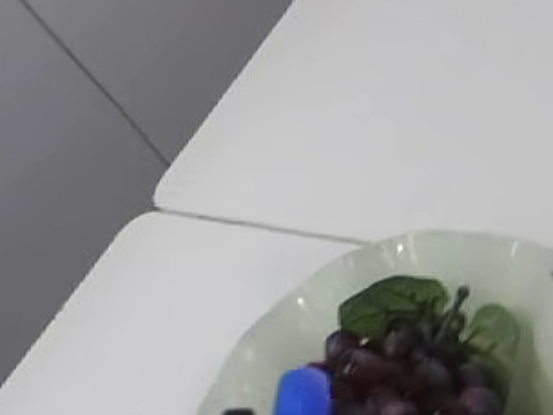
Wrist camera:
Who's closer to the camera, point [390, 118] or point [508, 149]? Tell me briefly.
Going with point [508, 149].

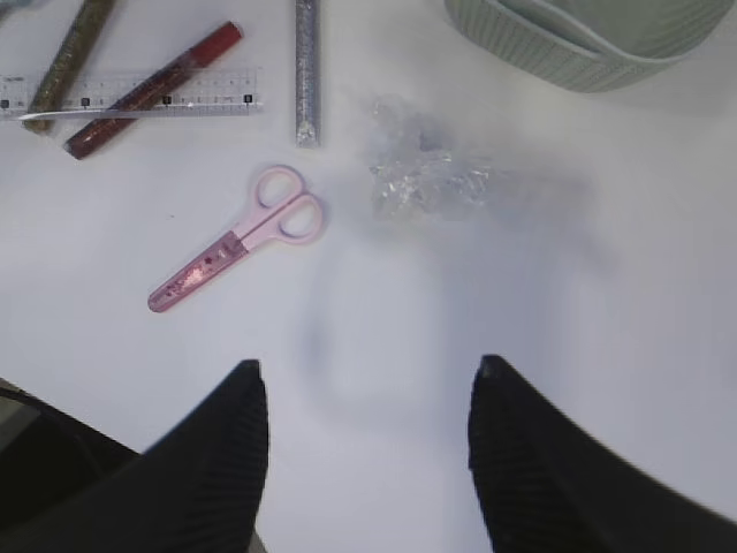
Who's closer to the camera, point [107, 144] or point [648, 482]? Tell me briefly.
Going with point [648, 482].

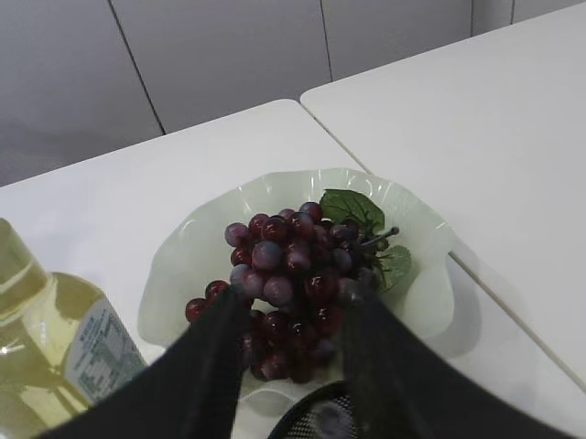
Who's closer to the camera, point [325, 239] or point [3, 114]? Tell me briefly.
Going with point [325, 239].

